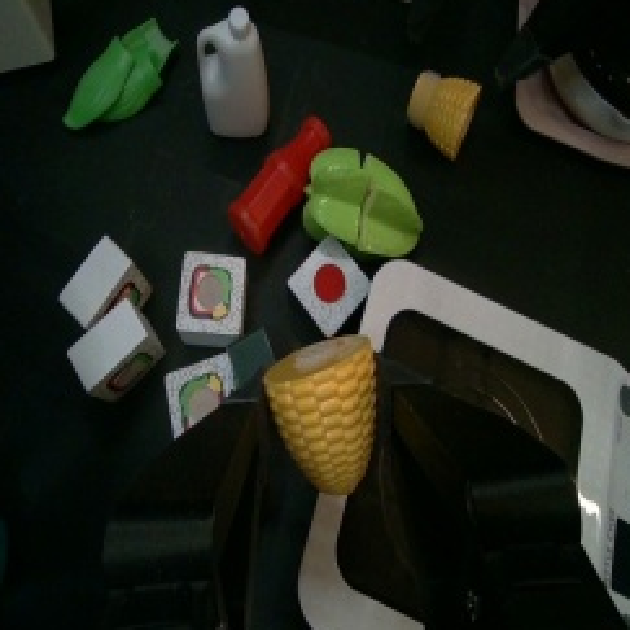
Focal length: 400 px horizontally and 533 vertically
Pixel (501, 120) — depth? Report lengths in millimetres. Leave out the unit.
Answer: 298
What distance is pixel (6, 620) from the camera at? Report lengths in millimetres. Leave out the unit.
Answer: 205
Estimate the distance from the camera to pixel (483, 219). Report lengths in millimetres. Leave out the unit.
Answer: 279
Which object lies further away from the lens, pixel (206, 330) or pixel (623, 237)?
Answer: pixel (623, 237)
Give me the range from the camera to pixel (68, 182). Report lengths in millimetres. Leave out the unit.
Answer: 262
